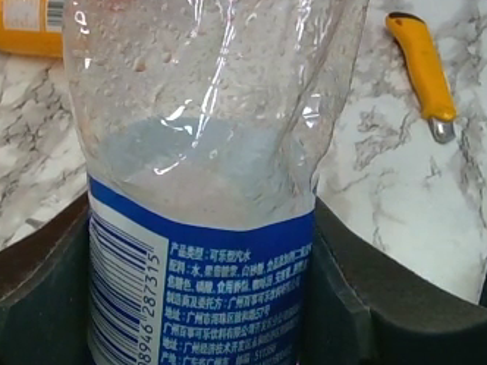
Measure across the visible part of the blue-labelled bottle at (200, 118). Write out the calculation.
True size ≈ 4.7 cm
Edges: (77, 118), (335, 118)
Size in pixels = 335 - 77 = 258 px
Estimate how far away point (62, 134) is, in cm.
40.6
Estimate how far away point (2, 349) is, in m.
0.069
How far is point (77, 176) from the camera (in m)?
0.386
